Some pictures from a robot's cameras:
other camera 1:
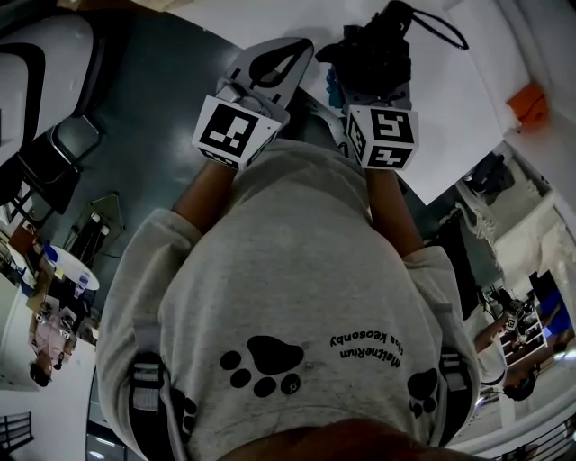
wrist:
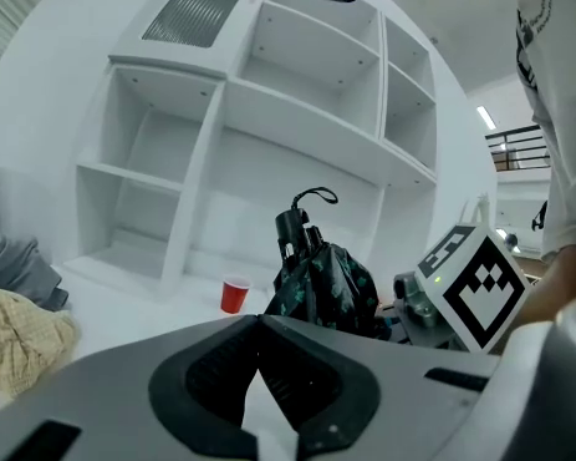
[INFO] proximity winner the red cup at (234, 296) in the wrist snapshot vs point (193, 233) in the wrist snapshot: The red cup at (234, 296) in the wrist snapshot
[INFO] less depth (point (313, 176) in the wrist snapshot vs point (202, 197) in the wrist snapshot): Point (202, 197) in the wrist snapshot
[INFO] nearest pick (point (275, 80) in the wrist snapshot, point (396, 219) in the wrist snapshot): Point (275, 80) in the wrist snapshot
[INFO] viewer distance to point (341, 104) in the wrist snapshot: 68 centimetres
